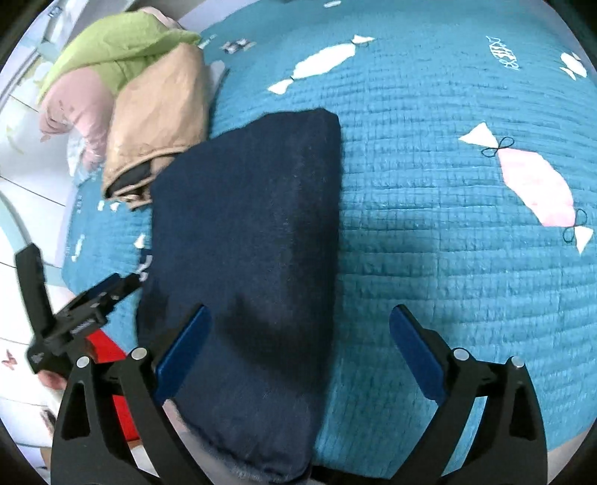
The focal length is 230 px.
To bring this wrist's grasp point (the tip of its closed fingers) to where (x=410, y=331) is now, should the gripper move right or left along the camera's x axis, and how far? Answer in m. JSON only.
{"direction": "right", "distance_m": 0.047}

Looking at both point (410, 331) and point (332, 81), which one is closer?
point (410, 331)

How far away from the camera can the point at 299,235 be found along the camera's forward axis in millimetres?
155

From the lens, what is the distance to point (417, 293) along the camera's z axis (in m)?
0.15

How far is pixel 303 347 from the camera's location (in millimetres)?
141

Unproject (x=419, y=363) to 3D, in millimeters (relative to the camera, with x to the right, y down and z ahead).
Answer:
(49, 49, 76)

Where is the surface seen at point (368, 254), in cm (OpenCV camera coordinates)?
(5.2, 0.8, 17.1)

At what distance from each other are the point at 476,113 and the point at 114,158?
48.9 centimetres

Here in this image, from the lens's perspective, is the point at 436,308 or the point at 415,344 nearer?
the point at 415,344

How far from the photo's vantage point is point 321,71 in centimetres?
24.3

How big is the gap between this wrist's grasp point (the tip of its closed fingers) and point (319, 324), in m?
0.03

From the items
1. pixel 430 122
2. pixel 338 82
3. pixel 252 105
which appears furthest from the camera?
pixel 252 105

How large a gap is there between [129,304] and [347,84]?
1.517 feet

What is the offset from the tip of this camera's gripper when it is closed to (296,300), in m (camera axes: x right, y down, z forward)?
(-0.003, 0.001, 0.018)

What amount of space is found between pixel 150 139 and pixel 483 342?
428 millimetres

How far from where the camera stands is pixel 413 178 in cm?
16.7

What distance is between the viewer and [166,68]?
249mm

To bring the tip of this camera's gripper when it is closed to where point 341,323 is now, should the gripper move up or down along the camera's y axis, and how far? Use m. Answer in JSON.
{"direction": "down", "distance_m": 0.024}

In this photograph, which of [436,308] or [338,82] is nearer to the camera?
[436,308]

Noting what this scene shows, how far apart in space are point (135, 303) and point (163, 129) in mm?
272

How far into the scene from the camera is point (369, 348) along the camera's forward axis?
0.15m

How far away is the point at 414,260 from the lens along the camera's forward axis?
15.4cm

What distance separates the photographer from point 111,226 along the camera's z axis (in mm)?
422

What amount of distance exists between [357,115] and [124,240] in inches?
17.80

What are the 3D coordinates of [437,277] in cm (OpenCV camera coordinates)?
(10.0, 2.5, 14.4)

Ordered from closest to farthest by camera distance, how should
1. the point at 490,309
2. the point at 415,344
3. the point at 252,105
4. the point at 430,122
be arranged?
the point at 415,344, the point at 490,309, the point at 430,122, the point at 252,105

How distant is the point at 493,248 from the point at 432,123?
0.12m
